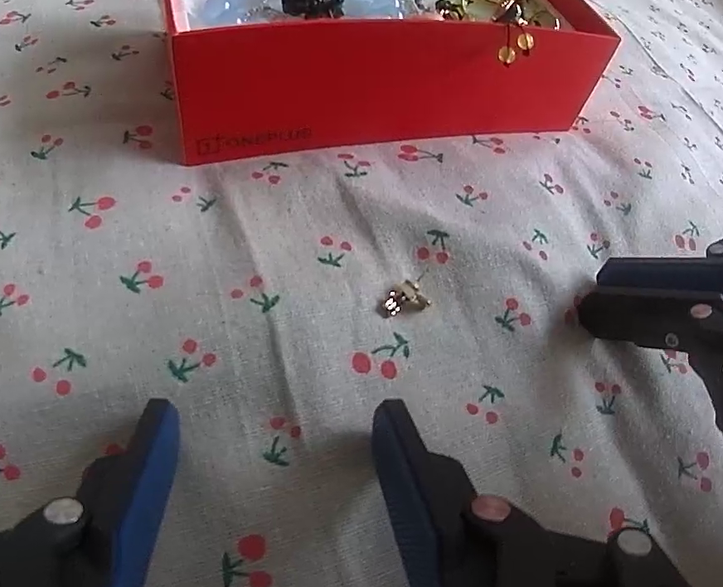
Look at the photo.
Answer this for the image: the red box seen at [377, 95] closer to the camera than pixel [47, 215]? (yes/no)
no
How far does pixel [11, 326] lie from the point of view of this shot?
Depth: 11.7 centimetres.
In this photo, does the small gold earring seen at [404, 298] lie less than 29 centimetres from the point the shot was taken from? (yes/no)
yes
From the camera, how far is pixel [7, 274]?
Close to 12.5 centimetres.
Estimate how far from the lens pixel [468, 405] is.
Pixel [468, 405] sits about 13.9 centimetres away.
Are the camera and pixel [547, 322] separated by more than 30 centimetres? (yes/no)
no
